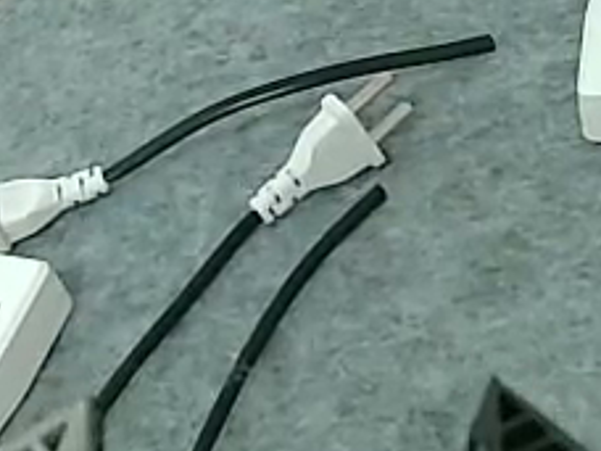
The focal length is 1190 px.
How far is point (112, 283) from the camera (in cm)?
34.3
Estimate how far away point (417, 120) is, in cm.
35.0
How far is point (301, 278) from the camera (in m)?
0.316
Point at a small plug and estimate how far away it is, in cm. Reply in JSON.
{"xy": [333, 149], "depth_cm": 33.3}
